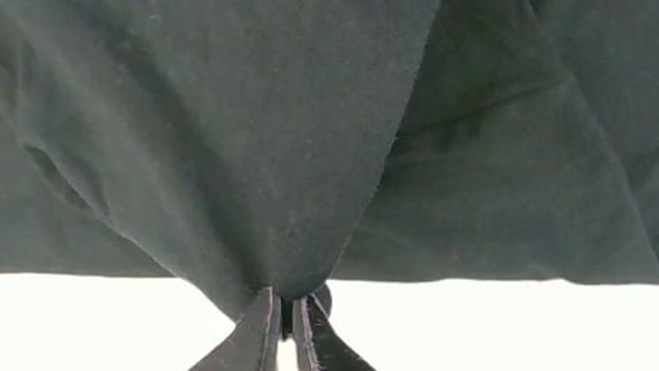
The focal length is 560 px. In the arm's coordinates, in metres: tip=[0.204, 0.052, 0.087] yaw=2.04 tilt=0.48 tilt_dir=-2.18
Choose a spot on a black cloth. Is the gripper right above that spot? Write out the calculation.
Black cloth: pixel (228, 86)
Going straight down, the gripper lands at: (337, 190)
Error right in the image ≈ -0.033 m
Error up in the image ≈ 0.043 m
Image right, in the arm's axes = (cos(yaw), sin(yaw)) = (cos(2.04), sin(2.04)) = (-0.452, 0.892)
Image up, in the arm's axes = (-sin(yaw), cos(yaw)) = (-0.892, -0.452)
Move = error right × image right + error up × image up = -0.033 × (-0.452, 0.892) + 0.043 × (-0.892, -0.452) = (-0.023, -0.049) m
Goal = tip + move = (0.204, 0.052) + (-0.023, -0.049) = (0.181, 0.003) m
Length of the move = √((-0.023)² + (-0.049)²) = 0.054 m
Lined up (within 0.02 m)? 0.054 ≥ 0.02, so no
